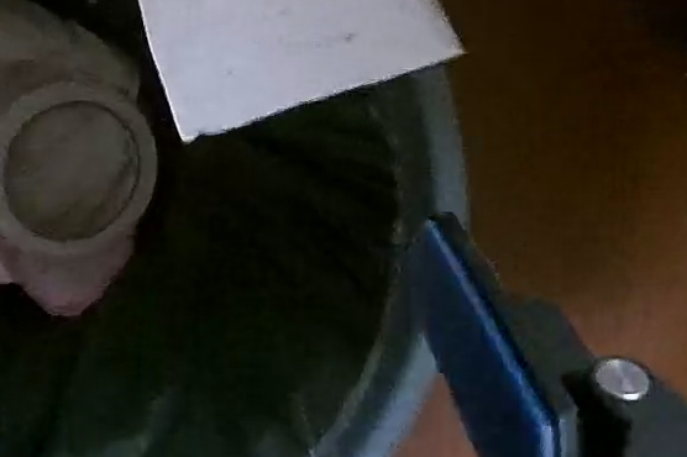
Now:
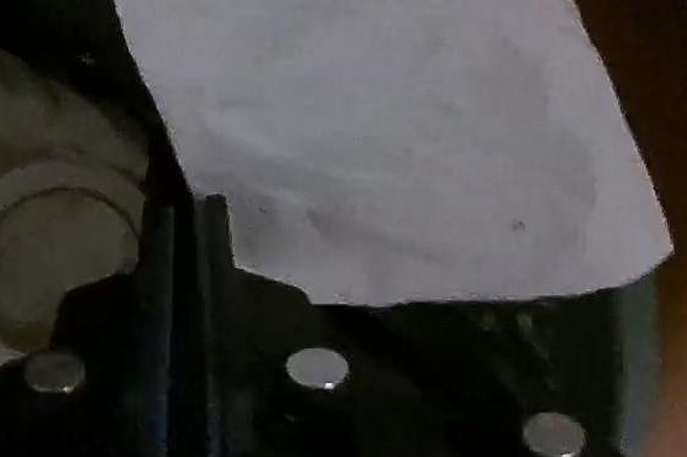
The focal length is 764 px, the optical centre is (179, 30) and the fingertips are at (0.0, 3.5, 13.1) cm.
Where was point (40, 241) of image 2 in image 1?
[59, 147]
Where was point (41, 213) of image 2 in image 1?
[61, 122]
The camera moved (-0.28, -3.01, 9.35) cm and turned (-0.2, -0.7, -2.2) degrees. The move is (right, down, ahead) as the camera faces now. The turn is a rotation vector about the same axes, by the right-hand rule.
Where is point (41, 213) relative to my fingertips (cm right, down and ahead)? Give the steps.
In image 1: (61, 122)
Lens distortion: small
Corrected for the turn = (61, 122) rotated by (0.2, 0.7, 2.2) degrees = (67, 115)
Parallax in y = 115 - 213 = -98 px
Pixels from centre = 115 - 30 = 85 px
Depth = (focal length · move down - pixels from centre · move ahead) / parallax = (764 · (-3.01) - 85 · 9.35) / (-98) = (-2299.64 - 794.75) / (-98) = -3094.39 / (-98) = 31.6 cm
Right of the camera ≈ -5.9 cm
Down from the camera ≈ 7.8 cm
Offset = (right, down, depth) - fingertips = (-5.9, 7.8, 31.6) - (0.0, 3.5, 13.1) = (-5.9, 4.3, 18.5) cm
Would the fingertips close on that exact spot? no
